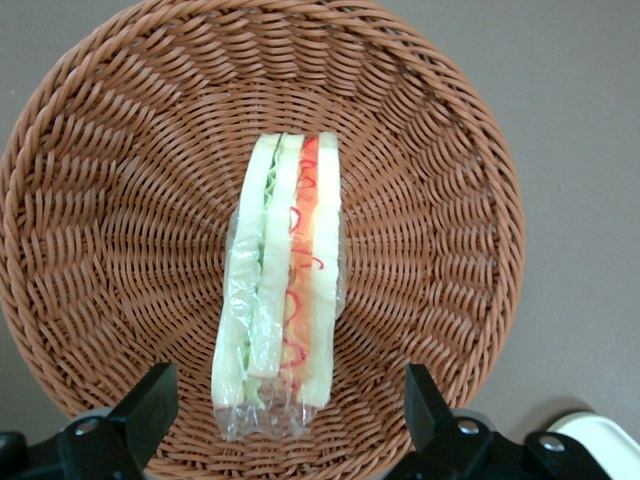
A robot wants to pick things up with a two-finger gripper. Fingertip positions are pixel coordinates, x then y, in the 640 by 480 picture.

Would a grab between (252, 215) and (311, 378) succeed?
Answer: No

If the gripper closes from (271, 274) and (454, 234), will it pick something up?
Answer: No

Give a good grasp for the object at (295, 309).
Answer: [[194, 279], [369, 320]]

